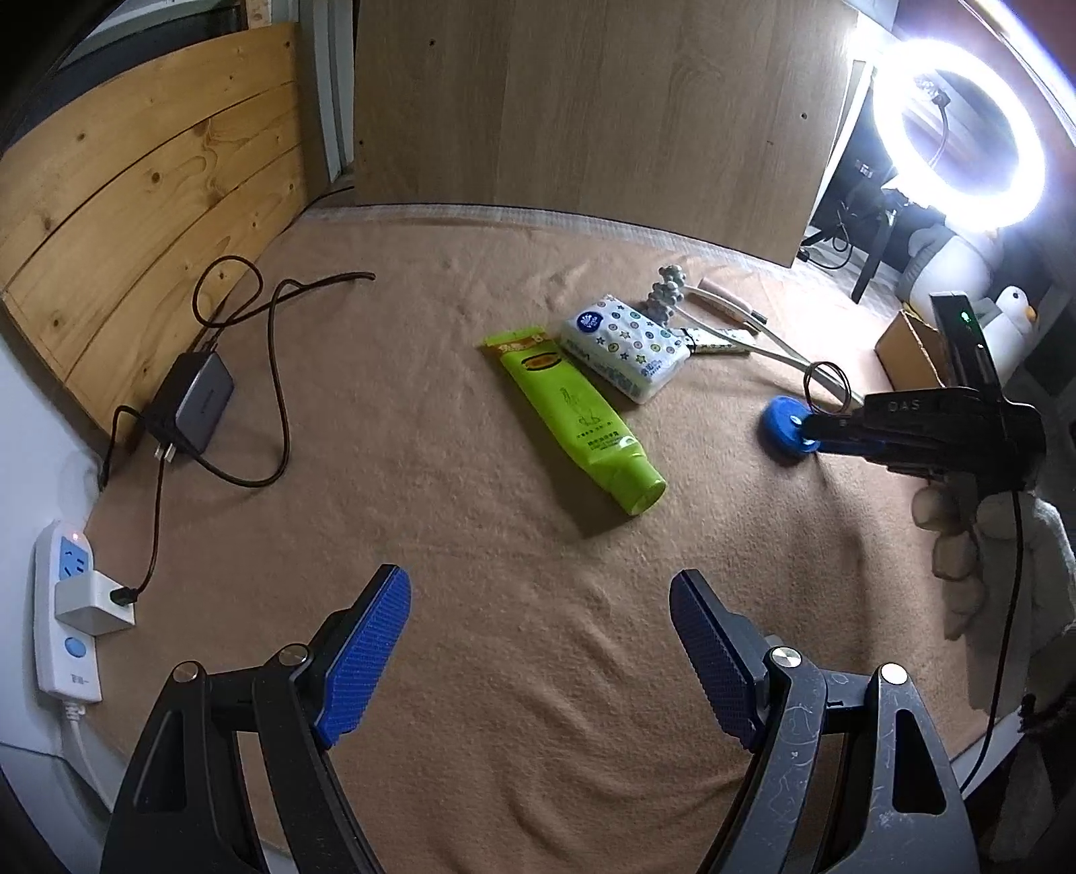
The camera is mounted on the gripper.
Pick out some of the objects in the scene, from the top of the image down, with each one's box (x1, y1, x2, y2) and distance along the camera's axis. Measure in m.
1. white tissue pack: [560, 296, 690, 403], 0.258 m
2. green squeeze tube: [482, 327, 666, 516], 0.247 m

